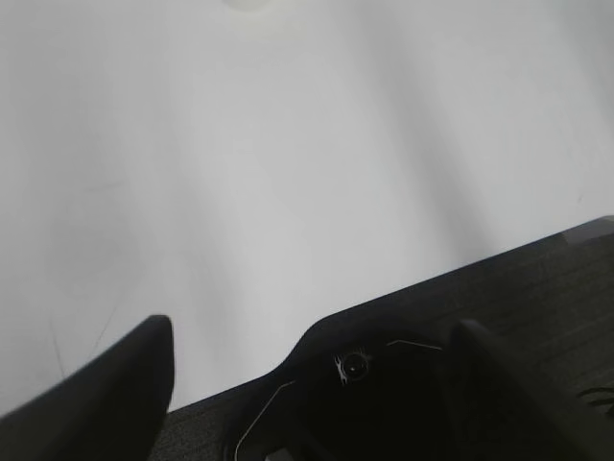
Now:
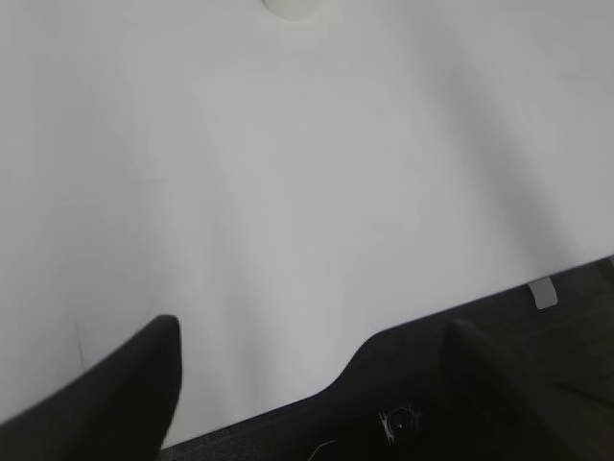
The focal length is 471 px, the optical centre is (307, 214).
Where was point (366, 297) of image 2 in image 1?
[313, 292]
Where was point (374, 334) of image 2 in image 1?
[319, 324]
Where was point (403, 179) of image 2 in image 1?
[348, 179]
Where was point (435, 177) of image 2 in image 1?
[377, 177]
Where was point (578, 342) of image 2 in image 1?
[519, 283]
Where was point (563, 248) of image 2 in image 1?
[487, 239]
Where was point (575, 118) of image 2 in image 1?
[508, 114]
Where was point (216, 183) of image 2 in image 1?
[173, 190]
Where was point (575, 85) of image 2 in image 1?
[511, 80]
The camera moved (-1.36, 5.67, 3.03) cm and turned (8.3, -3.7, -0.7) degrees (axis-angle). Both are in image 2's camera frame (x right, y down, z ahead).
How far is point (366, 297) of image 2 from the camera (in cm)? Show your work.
Same point in image 1: (313, 292)
Lens distortion: small
With the camera's turn undone = (313, 292) rotated by (-8.3, 3.7, 0.7) degrees = (343, 365)
Parallax in y = 365 - 297 = 68 px
Pixels from centre = 365 - 214 = 151 px
Depth = (focal length * move down - pixels from centre * move ahead) / parallax = (471 * 5.67 - 151 * 3.03) / 68 = (2670.57 - 457.53) / 68 = 2213.04 / 68 = 32.5 cm
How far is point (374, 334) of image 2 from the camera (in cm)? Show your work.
Same point in image 1: (319, 324)
Lens distortion: small
With the camera's turn undone = (319, 324) rotated by (-8.3, 3.7, 0.7) degrees = (349, 400)
Parallax in y = 400 - 334 = 66 px
Pixels from centre = 400 - 214 = 186 px
Depth = (focal length * move down - pixels from centre * move ahead) / parallax = (471 * 5.67 - 186 * 3.03) / 66 = (2670.57 - 563.58) / 66 = 2106.99 / 66 = 31.9 cm
